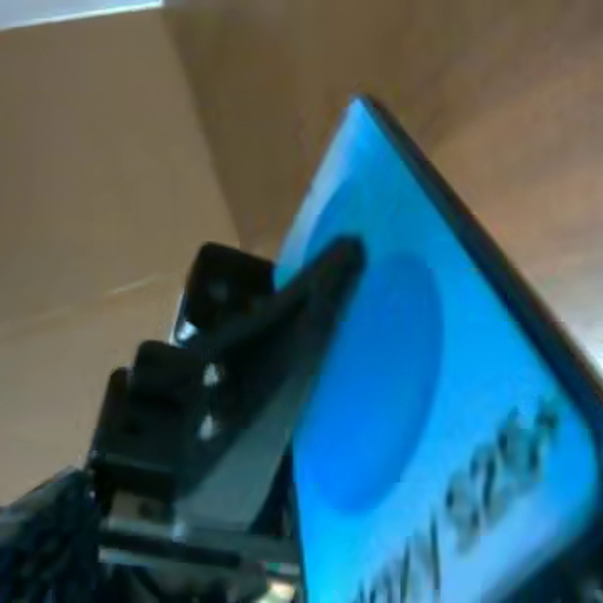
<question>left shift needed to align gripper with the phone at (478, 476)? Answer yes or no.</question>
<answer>no</answer>
